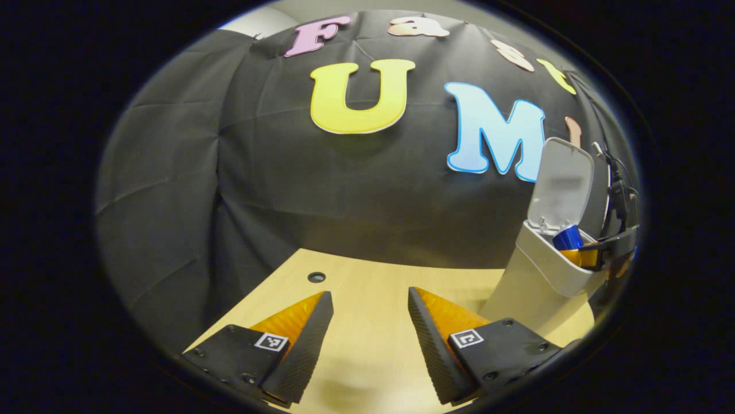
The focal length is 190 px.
The surface at column 380, row 300 appears at a camera distance of 41.2 centimetres.
Relative to the surface at column 371, row 116, the surface at column 228, row 257 is further back by 25.6 centimetres.
From the viewpoint of this photo, the surface at column 294, row 198 is 56.6 centimetres away.
